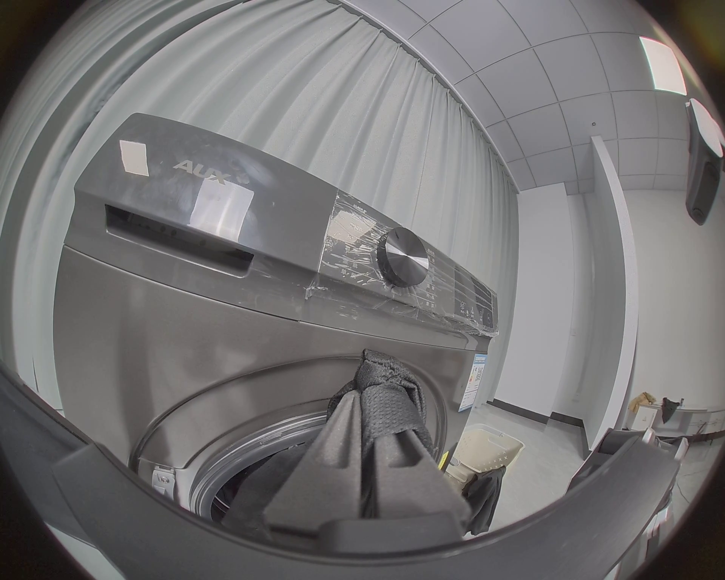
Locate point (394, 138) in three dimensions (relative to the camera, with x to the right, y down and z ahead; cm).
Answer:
(17.5, -83.2, 91.7)

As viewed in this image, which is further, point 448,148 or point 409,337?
point 448,148

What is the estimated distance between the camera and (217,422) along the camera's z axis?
0.127 meters

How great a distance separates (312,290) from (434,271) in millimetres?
161

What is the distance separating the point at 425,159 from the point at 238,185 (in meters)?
1.273

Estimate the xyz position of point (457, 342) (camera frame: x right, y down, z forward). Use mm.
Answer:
(147, 83, 281)

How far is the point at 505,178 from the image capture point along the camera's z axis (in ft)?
6.341

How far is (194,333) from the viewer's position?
11.5cm

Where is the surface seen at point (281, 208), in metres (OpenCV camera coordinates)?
(-0.063, -0.063, 0.140)

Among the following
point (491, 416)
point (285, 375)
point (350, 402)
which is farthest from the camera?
point (491, 416)

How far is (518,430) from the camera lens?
1.236 metres

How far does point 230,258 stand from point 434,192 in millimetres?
1236

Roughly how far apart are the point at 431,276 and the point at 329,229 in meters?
0.141

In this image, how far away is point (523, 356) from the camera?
1.740 meters

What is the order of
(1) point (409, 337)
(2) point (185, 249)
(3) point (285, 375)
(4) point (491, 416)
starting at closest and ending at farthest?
(2) point (185, 249) → (3) point (285, 375) → (1) point (409, 337) → (4) point (491, 416)

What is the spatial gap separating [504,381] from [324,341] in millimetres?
2558

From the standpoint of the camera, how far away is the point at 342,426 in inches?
2.39

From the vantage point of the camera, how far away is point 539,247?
6.077 feet

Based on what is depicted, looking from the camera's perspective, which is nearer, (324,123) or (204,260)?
(204,260)

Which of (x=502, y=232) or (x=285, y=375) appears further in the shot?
(x=502, y=232)

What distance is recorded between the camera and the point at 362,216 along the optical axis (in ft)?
0.616

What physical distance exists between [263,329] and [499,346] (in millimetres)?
2303

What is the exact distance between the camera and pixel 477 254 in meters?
1.390
